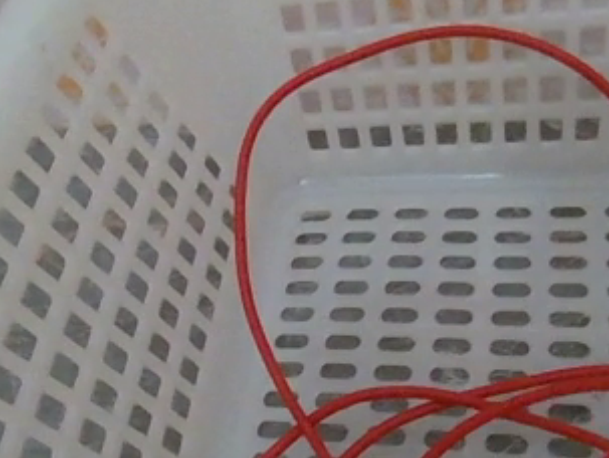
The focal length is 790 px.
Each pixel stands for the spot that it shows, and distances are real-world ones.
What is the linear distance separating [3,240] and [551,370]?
0.139 meters

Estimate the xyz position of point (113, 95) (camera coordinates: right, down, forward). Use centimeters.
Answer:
(-5.0, -3.5, 21.1)

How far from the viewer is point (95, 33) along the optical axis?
0.204 meters

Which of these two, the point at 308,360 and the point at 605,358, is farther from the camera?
the point at 308,360

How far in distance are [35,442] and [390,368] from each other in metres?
0.098

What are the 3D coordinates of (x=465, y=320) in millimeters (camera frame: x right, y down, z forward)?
(47, 27, 229)

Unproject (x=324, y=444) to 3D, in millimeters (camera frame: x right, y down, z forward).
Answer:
(5, 59, 210)

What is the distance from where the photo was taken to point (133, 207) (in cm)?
20.9

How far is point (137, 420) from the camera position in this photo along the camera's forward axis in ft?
0.658

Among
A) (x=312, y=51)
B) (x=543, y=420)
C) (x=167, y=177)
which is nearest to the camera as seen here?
(x=543, y=420)

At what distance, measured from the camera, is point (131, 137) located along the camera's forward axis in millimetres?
212

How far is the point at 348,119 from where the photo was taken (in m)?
0.256

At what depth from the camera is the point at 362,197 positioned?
261mm

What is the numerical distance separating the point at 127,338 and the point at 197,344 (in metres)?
0.032

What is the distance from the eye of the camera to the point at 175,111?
0.750 ft

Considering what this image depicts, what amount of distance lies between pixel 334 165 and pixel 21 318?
12.6cm

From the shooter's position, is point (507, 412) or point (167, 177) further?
point (167, 177)

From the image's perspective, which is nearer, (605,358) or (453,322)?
(605,358)

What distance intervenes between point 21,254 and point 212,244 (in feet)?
0.237

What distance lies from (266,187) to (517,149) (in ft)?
0.263

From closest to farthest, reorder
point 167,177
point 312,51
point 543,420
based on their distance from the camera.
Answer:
point 543,420 → point 167,177 → point 312,51

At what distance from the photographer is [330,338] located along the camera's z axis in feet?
0.763

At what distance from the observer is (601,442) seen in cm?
19.0
